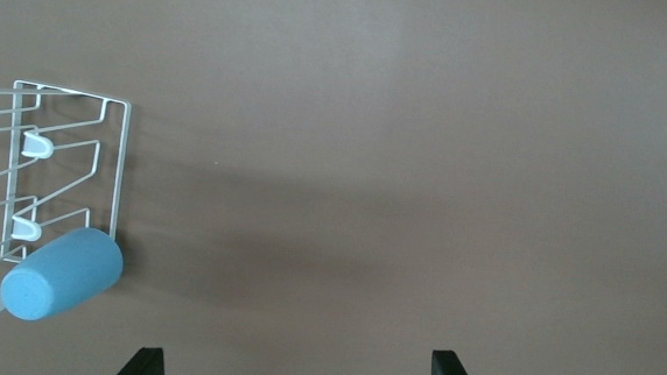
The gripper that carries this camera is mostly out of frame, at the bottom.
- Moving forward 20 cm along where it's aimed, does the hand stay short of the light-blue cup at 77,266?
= Yes.
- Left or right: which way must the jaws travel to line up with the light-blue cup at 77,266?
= left
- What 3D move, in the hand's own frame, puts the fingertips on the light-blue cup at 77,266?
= Left: 26.2 cm, then down: 5.2 cm, then forward: 31.6 cm.
